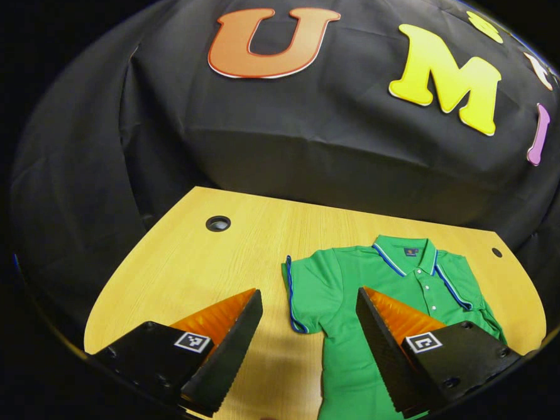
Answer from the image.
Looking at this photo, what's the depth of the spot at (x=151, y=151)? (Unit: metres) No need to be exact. 0.46
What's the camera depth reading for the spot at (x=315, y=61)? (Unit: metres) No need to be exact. 0.31
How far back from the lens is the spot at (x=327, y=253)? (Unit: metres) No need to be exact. 0.35
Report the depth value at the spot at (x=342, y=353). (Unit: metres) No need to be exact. 0.18
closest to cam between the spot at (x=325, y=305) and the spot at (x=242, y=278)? spot at (x=325, y=305)
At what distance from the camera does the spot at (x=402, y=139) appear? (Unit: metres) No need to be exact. 0.36
